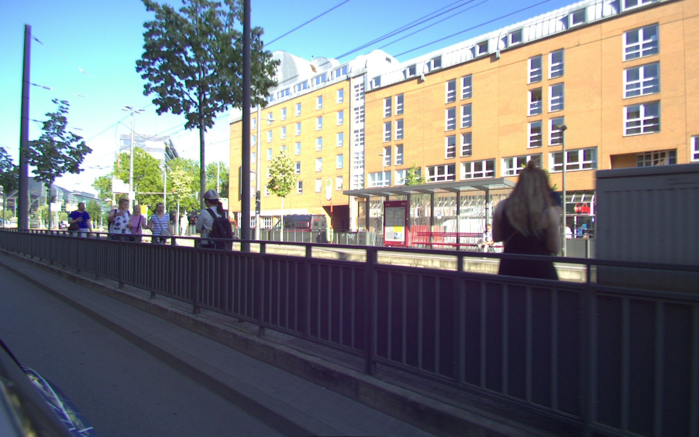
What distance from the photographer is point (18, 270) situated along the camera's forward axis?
34.8 feet

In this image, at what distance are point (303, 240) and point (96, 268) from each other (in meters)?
6.24

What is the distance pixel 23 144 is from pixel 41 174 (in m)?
3.19

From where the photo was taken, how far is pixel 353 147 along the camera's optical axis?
4516 centimetres

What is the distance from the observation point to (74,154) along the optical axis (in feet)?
48.7

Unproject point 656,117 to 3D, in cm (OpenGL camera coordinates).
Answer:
(2242, 698, -2606)

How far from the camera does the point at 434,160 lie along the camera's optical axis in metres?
37.6

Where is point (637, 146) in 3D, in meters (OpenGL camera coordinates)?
(21.45, 5.05, -26.52)

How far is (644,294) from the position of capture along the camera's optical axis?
7.85 m

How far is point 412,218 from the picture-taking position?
54.5ft

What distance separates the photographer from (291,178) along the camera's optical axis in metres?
21.0

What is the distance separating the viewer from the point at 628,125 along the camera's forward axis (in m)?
28.2

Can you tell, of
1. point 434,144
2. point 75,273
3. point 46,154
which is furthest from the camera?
point 434,144

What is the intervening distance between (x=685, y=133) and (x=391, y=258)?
25.5 meters

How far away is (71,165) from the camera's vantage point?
1442 centimetres

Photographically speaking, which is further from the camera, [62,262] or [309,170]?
[309,170]

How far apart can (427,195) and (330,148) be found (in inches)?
1304

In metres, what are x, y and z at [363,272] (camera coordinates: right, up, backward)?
(0.63, -1.74, -11.78)

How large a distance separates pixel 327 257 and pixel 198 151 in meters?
10.1

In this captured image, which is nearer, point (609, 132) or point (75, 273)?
point (75, 273)

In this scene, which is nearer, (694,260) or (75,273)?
(694,260)

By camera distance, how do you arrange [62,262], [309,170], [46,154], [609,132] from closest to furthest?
[62,262] → [46,154] → [609,132] → [309,170]

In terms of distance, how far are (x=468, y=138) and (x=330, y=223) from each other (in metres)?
23.7
